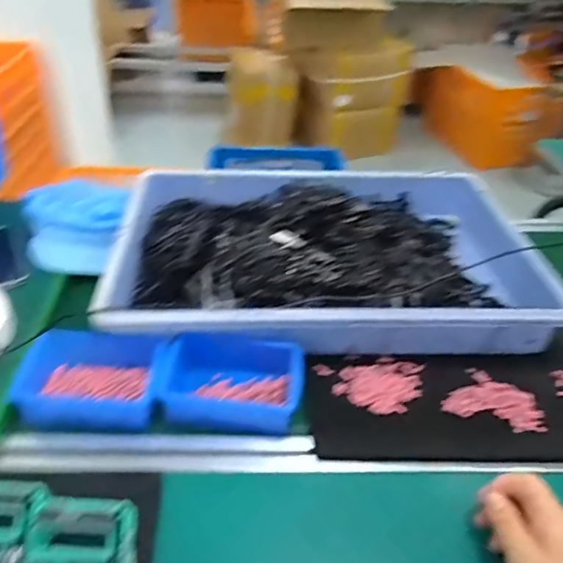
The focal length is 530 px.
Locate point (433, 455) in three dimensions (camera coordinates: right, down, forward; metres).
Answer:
(0.157, 0.179, 0.568)

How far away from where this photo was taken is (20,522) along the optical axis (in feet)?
1.366

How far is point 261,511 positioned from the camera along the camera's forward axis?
0.547m

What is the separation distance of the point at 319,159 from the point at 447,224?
0.962 meters

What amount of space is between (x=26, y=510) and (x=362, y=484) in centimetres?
31.6

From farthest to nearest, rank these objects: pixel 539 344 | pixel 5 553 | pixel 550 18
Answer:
pixel 550 18 → pixel 539 344 → pixel 5 553

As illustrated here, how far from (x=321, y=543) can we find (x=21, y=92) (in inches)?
54.00

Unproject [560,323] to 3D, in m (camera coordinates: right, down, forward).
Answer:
(0.306, 0.045, 0.606)

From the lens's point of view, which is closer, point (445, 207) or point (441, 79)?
point (445, 207)

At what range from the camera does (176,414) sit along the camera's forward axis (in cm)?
56.5

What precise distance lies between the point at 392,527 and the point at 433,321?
22.0cm

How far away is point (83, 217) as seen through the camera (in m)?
0.772

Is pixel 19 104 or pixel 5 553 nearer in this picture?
pixel 5 553

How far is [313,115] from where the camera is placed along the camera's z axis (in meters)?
2.340

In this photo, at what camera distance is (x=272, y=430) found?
1.852ft

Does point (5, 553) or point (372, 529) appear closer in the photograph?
point (5, 553)

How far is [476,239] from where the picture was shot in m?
0.807

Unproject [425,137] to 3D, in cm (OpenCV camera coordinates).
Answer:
(71.0, -71.5, 265.2)

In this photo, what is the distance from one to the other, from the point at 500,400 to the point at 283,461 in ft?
0.815

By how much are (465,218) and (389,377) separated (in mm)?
347

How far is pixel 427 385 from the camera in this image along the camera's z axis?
625mm

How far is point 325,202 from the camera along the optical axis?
81.1 cm

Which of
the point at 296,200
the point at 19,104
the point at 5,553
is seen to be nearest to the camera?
the point at 5,553
